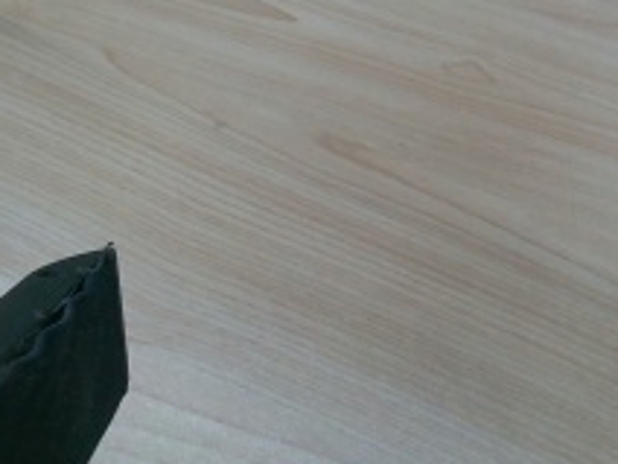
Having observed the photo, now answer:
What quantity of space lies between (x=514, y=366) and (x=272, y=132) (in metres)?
0.114

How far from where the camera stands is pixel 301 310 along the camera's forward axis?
190 mm

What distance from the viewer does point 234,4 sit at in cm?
26.4

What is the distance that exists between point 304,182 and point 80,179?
7.5 centimetres

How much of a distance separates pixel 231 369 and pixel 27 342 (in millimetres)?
113

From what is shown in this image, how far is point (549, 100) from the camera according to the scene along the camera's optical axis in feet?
0.791

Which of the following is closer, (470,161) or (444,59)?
(470,161)

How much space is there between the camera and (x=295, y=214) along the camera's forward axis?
209mm

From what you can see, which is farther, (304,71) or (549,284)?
(304,71)

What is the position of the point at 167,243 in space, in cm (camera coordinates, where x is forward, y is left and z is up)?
(20.1, 4.4, -0.4)

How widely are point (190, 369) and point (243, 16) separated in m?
0.150

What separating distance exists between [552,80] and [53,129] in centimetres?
18.8

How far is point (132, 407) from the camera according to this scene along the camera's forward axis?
0.569ft

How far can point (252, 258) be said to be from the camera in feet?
0.654

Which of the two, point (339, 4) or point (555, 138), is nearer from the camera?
point (555, 138)

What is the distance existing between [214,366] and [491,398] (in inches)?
3.12

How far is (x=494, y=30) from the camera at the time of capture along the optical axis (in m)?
0.261

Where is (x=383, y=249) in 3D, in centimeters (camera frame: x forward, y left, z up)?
(20.3, -2.4, -0.6)

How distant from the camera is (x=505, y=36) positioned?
0.260m

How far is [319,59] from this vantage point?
0.814 feet

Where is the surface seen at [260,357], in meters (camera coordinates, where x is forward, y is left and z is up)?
(0.182, 0.014, -0.036)

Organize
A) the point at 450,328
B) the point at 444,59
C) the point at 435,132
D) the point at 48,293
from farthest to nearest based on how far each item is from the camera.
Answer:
the point at 444,59 > the point at 435,132 > the point at 450,328 > the point at 48,293

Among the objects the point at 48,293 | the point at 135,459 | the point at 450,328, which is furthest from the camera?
the point at 450,328
